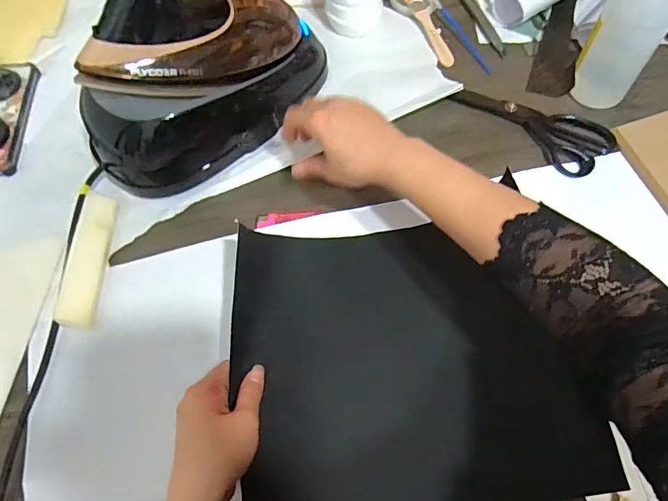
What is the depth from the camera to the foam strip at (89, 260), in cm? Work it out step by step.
Edge pixels: (102, 195), (71, 327)
Actual span across the line of sight ~ 14.2 cm
Span in the image = sqrt((102 - 71)**2 + (327 - 195)**2) = 136 px
Focal length ~ 450 px
Depth = focal length * actual span / span in the image = 450 * 14.2 / 136 = 47.0 cm
